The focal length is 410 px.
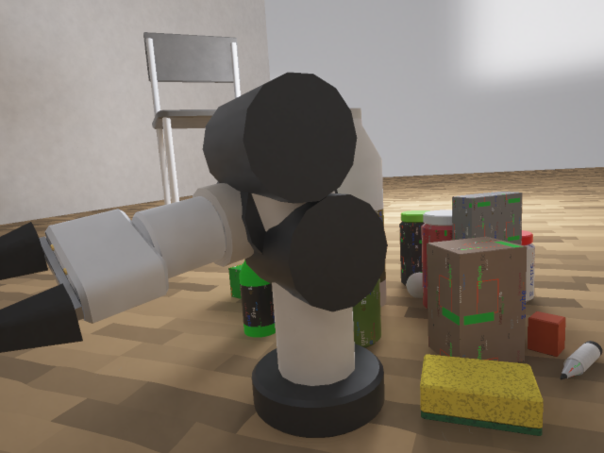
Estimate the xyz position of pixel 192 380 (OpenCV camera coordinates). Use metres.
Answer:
(-0.124, 0.173, 0.459)

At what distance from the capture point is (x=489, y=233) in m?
0.540

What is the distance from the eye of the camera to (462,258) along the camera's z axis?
0.420m

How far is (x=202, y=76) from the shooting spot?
1.917m

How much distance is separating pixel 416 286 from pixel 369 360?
0.277 metres

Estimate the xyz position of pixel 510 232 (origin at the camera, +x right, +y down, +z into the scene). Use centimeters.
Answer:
(28.2, 0.8, 55.2)

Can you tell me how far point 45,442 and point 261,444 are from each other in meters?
0.198

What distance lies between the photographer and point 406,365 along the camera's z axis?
0.461 meters

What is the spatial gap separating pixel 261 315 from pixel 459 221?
296mm

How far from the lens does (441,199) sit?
6.993ft

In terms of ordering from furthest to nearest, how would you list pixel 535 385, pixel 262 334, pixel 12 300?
1. pixel 12 300
2. pixel 262 334
3. pixel 535 385

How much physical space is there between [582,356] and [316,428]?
0.292m

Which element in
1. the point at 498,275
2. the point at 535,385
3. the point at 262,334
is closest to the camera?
the point at 535,385

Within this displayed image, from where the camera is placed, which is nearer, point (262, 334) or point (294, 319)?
point (294, 319)

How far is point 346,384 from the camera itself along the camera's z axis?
14.41 inches

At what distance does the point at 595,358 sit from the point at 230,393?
389 mm

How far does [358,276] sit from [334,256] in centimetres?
3.1

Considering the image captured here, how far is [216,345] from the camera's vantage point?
54.5 cm

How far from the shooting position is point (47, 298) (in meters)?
0.260

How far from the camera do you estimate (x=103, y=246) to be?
0.308 m

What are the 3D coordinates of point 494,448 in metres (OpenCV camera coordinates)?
(0.153, 0.177, 0.324)

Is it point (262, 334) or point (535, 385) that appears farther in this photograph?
point (262, 334)

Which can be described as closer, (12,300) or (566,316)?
(566,316)
